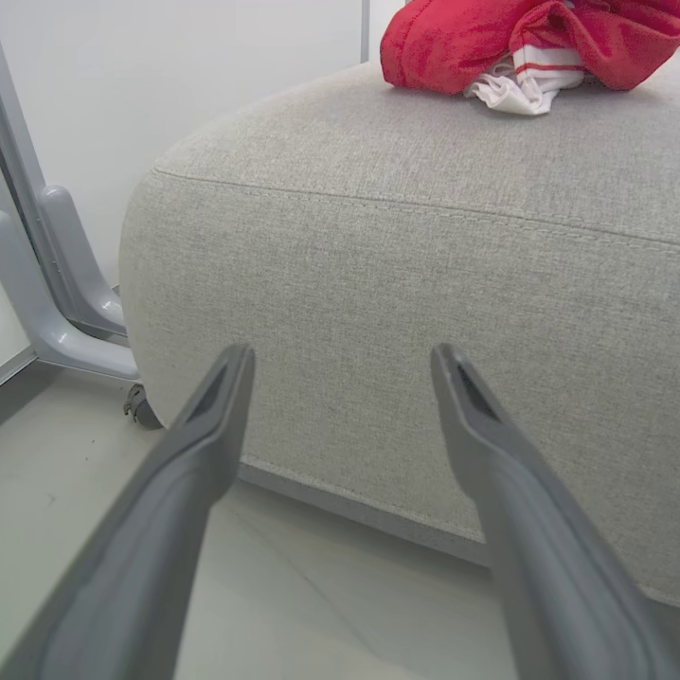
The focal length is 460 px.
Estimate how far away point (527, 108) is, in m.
0.27
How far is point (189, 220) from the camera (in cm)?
28.7
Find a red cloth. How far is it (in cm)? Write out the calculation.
Location: (452, 34)
Edges: (381, 45), (678, 45)
Size in pixels = 678 - 381 = 297 px
True size: about 18.6 cm
Depth = focal length * true size / size in pixels = 460 * 18.6 / 297 = 28.8 cm
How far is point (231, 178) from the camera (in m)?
0.28
